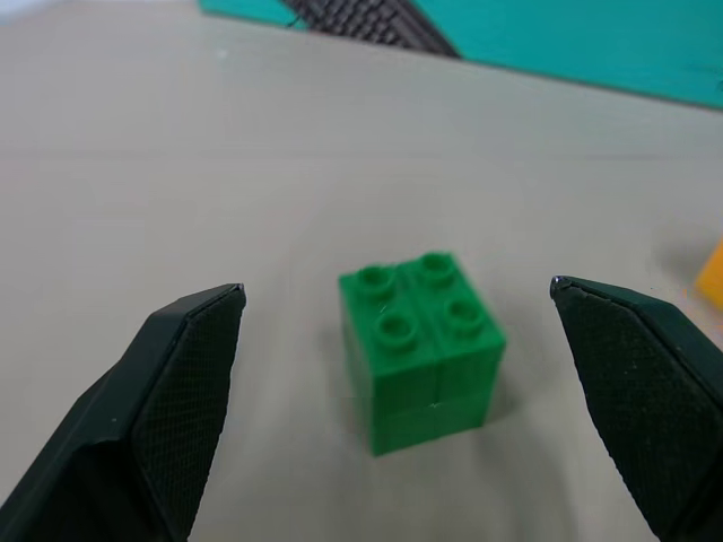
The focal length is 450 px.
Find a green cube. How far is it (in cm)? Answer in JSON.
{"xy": [421, 347], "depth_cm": 10.1}
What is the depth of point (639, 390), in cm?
7.1
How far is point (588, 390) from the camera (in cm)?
8.7
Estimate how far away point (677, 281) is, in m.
0.160
